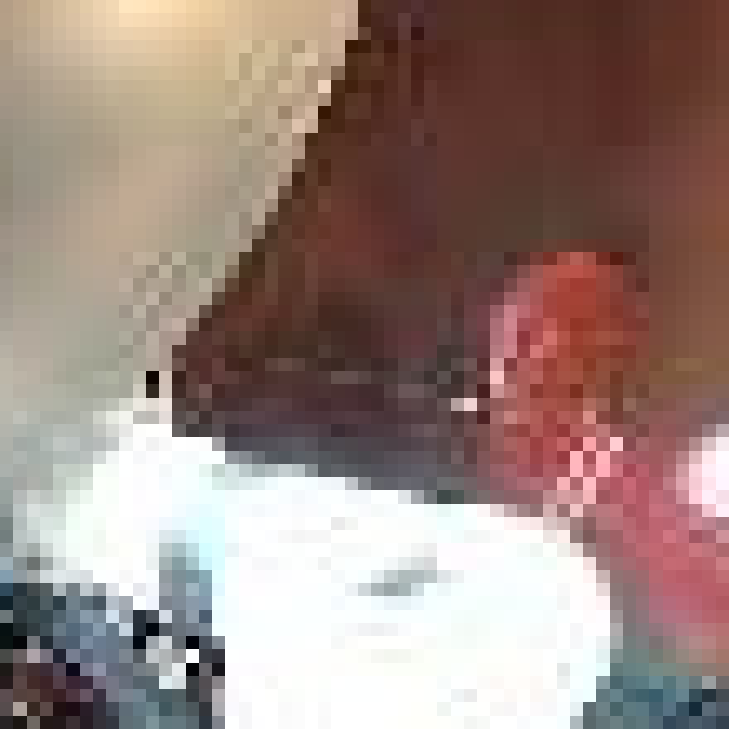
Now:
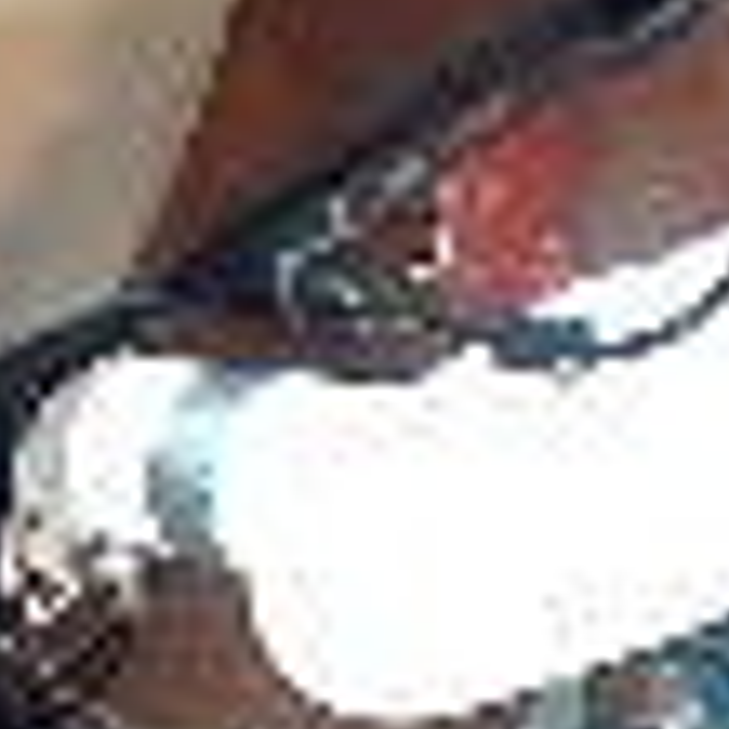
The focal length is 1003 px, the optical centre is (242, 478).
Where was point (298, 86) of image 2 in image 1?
[377, 216]
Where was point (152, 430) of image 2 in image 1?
[172, 505]
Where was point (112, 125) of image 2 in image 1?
[184, 205]
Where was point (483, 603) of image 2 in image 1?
[444, 715]
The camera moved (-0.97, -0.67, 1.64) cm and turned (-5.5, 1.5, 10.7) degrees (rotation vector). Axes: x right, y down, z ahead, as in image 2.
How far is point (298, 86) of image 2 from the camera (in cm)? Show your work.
In image 1: (377, 216)
Lens distortion: too large to triangulate
Depth ≈ 172.7 cm
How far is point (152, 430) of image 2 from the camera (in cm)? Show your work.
In image 1: (172, 505)
Lens distortion: small
Corrected for the turn = (172, 505) rotated by (5.5, -1.5, -10.7) degrees = (143, 424)
Parallax in x = 143 − 152 = -9 px, too small to triangulate
Depth ≈ 46.8 cm
